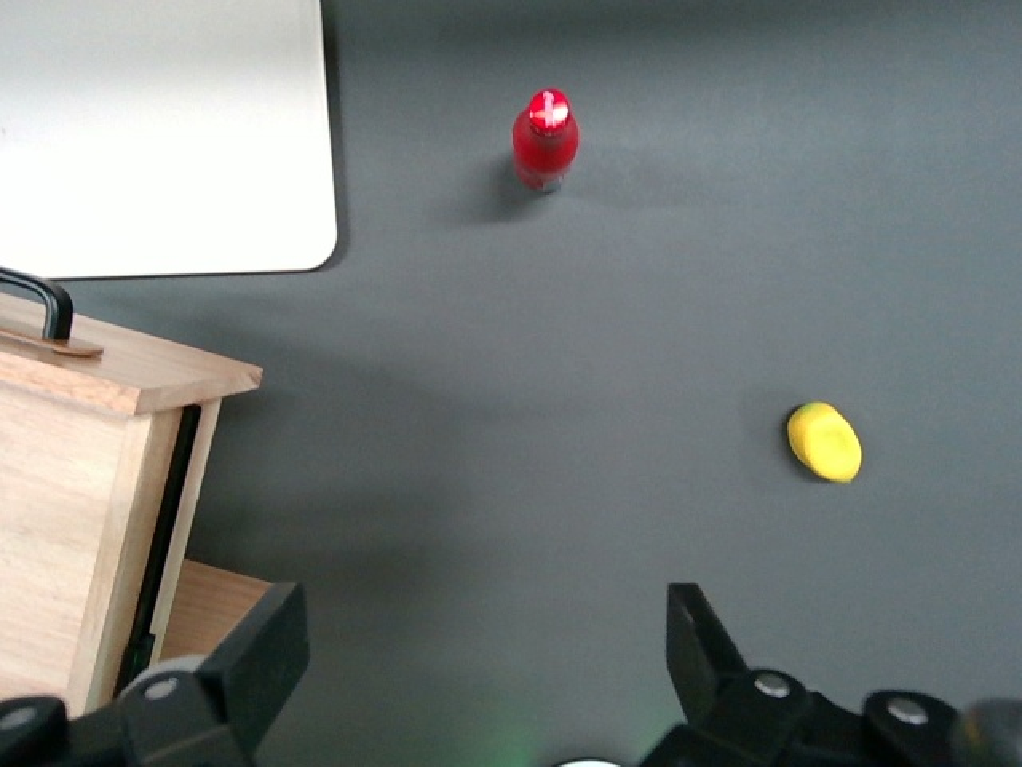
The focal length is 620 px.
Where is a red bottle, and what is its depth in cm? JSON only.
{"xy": [545, 135], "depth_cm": 41.5}
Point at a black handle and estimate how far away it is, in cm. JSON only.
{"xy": [58, 304], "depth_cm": 34.1}
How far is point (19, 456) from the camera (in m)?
0.41
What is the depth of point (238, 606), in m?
0.58
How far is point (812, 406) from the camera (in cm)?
59.3
